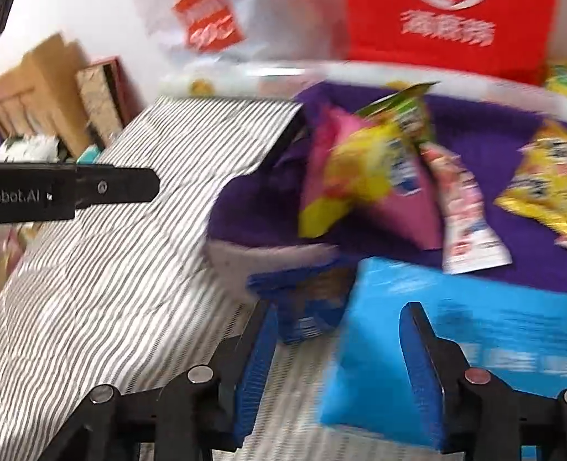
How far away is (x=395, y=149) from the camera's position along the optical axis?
0.211 m

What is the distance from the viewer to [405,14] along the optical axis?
289 millimetres

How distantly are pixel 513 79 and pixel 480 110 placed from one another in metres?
0.076

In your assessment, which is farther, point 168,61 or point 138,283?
point 168,61

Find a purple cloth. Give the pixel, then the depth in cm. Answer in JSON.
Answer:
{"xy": [525, 273], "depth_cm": 18.7}

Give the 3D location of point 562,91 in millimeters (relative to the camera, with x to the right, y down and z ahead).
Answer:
(298, -155, 257)

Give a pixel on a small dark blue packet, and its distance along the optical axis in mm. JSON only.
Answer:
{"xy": [303, 295], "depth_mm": 178}

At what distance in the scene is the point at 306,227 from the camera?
0.236 meters

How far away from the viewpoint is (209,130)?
14.93 inches

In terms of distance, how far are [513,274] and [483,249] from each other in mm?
32

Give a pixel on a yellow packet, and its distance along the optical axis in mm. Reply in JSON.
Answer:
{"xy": [547, 184], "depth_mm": 188}

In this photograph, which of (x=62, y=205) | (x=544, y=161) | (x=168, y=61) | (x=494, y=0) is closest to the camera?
(x=62, y=205)

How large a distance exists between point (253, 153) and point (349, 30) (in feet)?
0.597

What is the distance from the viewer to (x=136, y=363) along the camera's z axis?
215mm

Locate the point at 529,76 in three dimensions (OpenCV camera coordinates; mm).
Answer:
(255, -167, 265)

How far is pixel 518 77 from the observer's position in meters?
0.273

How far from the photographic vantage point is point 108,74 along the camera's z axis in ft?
2.169

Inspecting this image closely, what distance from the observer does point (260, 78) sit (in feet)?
1.184

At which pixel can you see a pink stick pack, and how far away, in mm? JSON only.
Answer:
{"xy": [463, 213], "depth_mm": 213}

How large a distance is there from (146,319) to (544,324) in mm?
253

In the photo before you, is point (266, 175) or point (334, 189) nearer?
point (334, 189)
